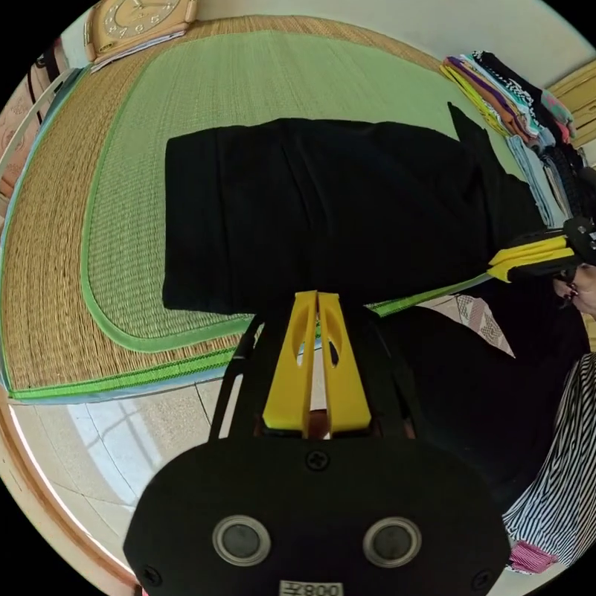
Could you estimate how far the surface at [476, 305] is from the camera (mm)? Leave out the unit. 1116
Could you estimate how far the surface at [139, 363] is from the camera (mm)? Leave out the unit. 208
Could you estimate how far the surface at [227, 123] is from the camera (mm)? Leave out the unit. 273
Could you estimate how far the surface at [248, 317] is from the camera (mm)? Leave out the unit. 228
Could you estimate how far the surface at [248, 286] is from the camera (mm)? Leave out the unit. 227
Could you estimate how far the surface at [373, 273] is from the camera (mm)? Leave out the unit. 254
